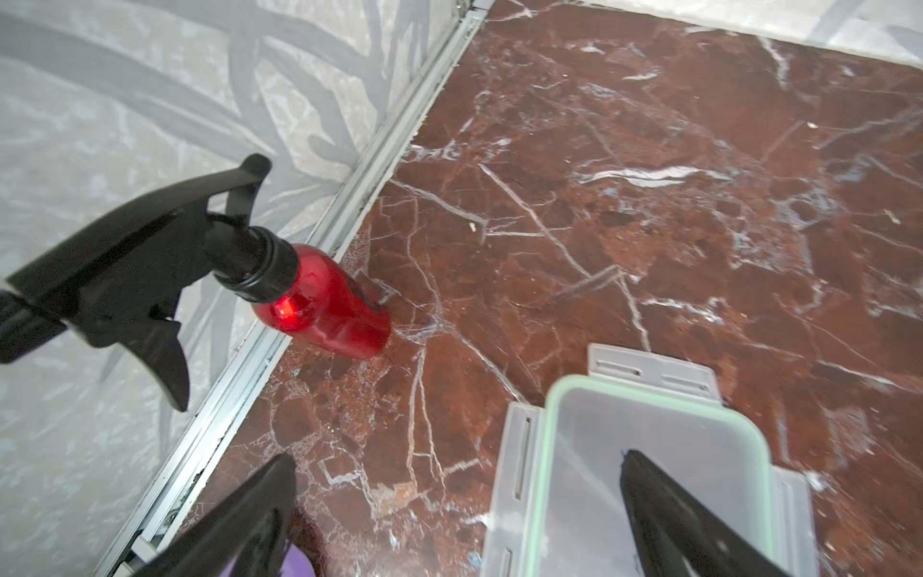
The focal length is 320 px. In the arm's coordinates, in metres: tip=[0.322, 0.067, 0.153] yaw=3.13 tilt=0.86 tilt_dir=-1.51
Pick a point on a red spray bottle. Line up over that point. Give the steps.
Red spray bottle: pixel (325, 310)
Going straight down, the gripper lands at: (477, 445)
Gap right in the picture ≈ -0.079 m
Gap up in the picture ≈ 0.068 m
Picture right, in the arm's axes = (cos(yaw), sin(yaw)) = (cos(3.13), sin(3.13)) = (-1.000, 0.012)
Picture up, in the arm's axes = (-sin(yaw), cos(yaw)) = (-0.012, -1.000)
Move = gap right * picture right + gap up * picture up = -0.079 * (-1.000, 0.012) + 0.068 * (-0.012, -1.000) = (0.078, -0.069) m
New position = tip + move = (0.322, 0.067) + (0.078, -0.069) = (0.400, -0.002) m
Distance to move = sqrt(0.078^2 + (-0.069)^2) = 0.104 m
Lined up before the move (within 0.02 m)? 0.104 >= 0.02, so no
